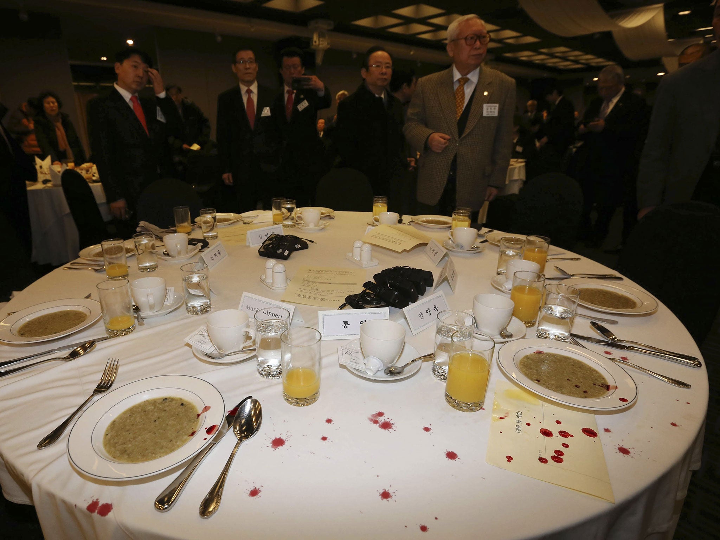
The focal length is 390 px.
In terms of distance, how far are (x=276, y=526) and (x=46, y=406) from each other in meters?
0.58

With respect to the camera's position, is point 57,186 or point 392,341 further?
point 57,186

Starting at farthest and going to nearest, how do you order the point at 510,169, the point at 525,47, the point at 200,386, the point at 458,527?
the point at 525,47 > the point at 510,169 > the point at 200,386 > the point at 458,527

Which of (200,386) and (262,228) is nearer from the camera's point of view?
(200,386)

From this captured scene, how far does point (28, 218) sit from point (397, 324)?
2.82m

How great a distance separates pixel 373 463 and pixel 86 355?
0.76m

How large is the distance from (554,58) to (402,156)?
1120 cm

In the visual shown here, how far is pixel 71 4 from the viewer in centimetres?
588

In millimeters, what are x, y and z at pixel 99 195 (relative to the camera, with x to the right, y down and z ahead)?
(-2366, -673, 3500)

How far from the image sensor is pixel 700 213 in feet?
4.95

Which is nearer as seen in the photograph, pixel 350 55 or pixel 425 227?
pixel 425 227

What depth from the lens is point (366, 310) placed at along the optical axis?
40.4 inches

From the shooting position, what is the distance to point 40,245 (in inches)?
138

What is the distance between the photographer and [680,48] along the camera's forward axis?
1007 centimetres

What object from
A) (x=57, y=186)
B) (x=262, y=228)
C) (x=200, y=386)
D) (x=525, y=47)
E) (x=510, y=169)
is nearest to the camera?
(x=200, y=386)

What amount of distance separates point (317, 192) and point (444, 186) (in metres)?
0.98

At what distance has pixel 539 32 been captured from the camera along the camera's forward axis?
8.97 meters

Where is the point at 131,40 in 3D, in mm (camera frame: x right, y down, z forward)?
(-4635, -4657, 7805)

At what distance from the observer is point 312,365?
2.67ft

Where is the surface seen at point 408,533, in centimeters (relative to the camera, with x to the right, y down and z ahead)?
(7, 37, 55)

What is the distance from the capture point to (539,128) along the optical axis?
229 inches

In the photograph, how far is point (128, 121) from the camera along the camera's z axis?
2.98 m

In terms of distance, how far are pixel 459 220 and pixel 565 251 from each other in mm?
499
